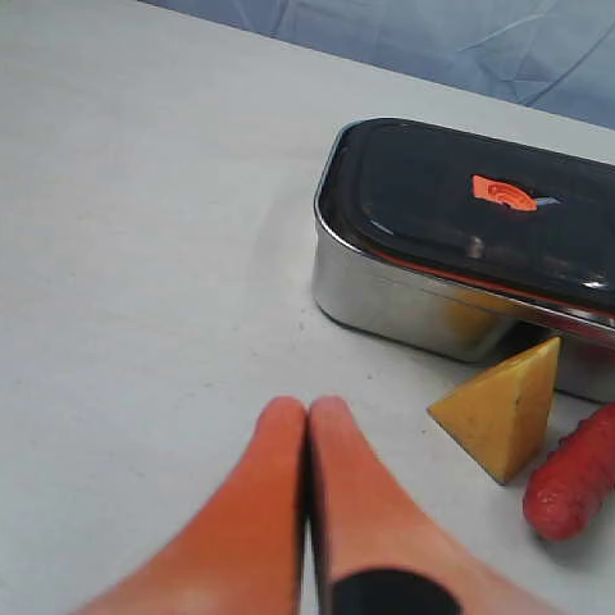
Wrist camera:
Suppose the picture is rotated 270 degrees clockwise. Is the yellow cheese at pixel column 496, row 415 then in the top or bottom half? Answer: Top.
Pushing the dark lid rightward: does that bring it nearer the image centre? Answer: No.
